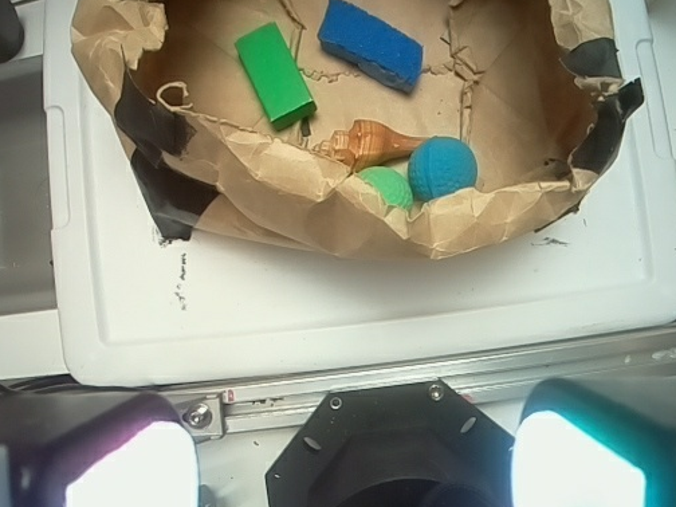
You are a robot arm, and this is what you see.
**Estimate how far from the lens the blue block near (370, 43) is.**
27.2 centimeters

**Could you check which is nearer to the camera, pixel (333, 187) or the green block near (275, 74)?**
pixel (333, 187)

**Find the distance between pixel (207, 435) and the camera.**
27.2 centimeters

